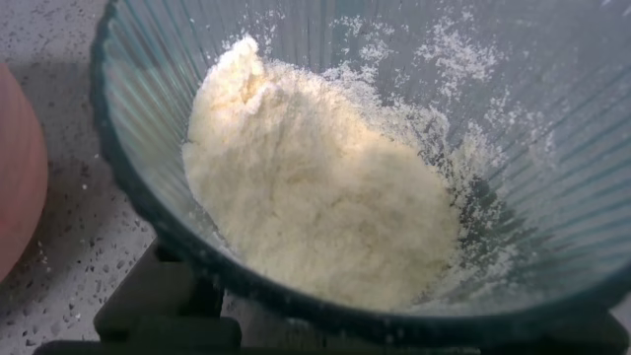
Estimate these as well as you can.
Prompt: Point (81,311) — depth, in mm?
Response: 120 mm

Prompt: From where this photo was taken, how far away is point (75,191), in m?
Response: 0.143 m

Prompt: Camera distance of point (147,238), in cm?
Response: 13.4 cm

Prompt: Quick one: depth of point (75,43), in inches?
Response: 7.4 in

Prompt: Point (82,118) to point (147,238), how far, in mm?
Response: 80 mm

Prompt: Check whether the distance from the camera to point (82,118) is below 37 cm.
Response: Yep

